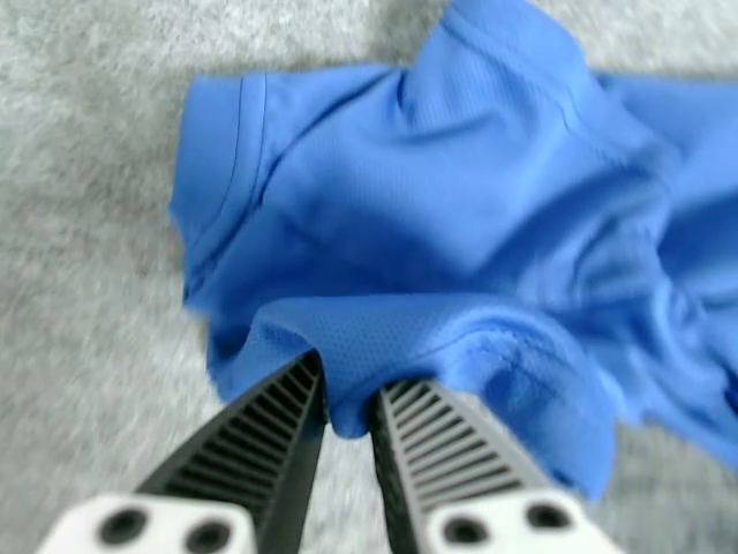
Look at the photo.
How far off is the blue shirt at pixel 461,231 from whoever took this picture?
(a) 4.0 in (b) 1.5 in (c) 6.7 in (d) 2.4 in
(c)
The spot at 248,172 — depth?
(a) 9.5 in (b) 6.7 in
(b)
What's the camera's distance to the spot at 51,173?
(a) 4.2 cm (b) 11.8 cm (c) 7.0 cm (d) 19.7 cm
(d)
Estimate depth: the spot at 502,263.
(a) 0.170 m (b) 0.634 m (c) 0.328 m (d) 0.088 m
(a)
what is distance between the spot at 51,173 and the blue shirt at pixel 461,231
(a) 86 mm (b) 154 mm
(b)
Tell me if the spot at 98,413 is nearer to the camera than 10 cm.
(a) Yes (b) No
(b)
